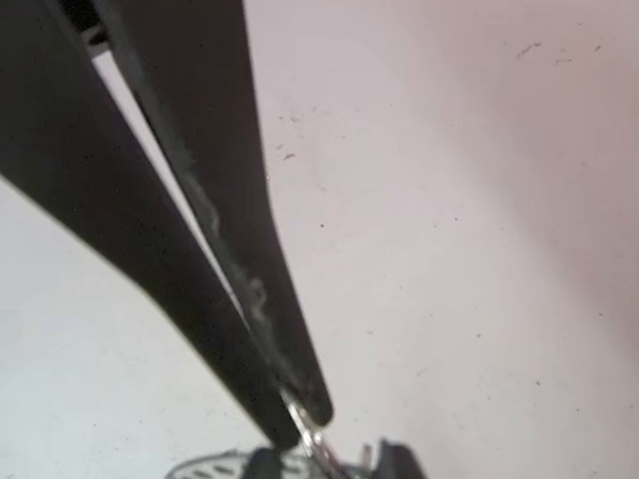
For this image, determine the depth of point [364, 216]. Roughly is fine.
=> 16 inches
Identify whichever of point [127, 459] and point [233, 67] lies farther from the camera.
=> point [127, 459]
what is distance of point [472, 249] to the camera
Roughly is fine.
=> 15 inches
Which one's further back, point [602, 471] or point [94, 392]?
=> point [94, 392]
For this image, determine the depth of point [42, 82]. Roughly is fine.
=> 3 inches
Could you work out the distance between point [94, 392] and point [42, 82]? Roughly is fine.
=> 13 inches
